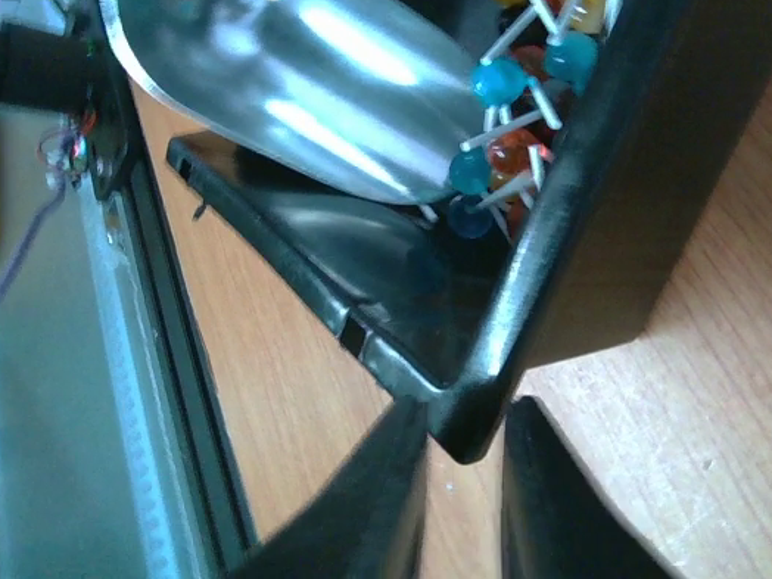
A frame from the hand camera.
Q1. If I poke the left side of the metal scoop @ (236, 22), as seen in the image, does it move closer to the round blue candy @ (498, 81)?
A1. yes

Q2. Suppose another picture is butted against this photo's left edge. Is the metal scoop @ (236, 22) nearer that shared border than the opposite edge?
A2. yes

